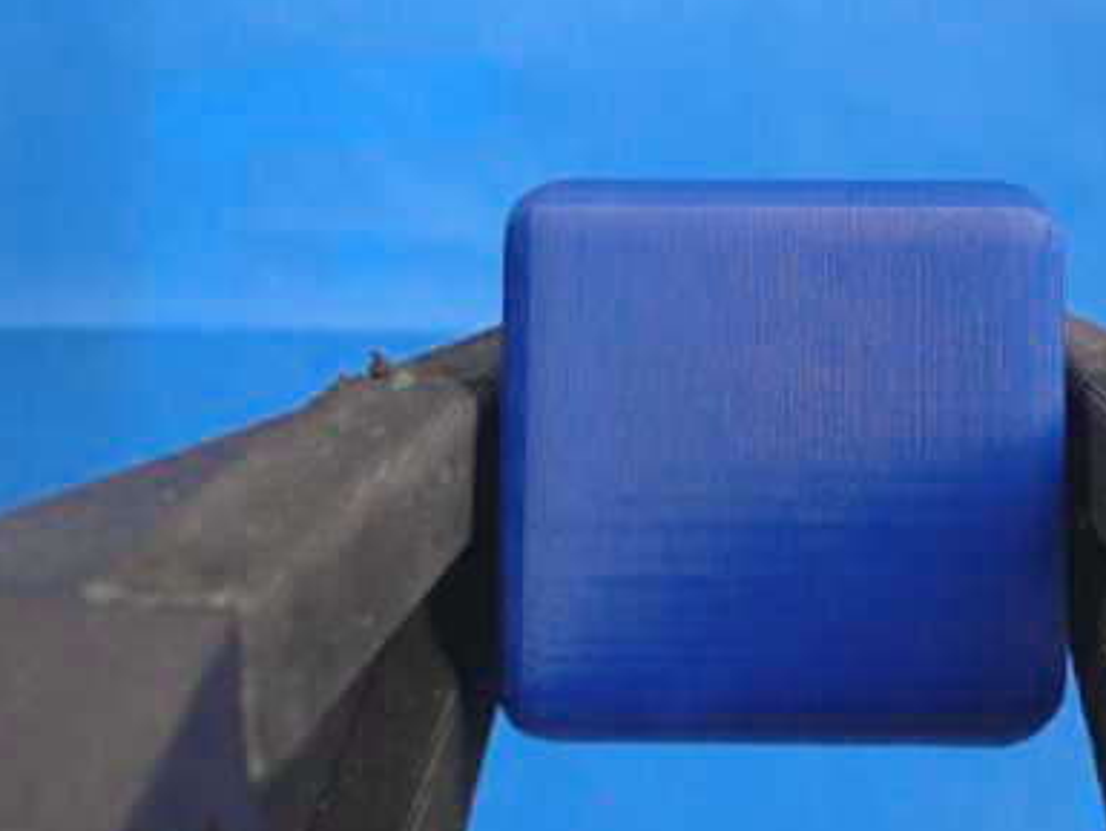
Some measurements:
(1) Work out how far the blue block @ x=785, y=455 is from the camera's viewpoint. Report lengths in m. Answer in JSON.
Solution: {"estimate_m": 0.137}
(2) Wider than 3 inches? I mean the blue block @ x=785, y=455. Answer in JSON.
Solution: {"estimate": false}
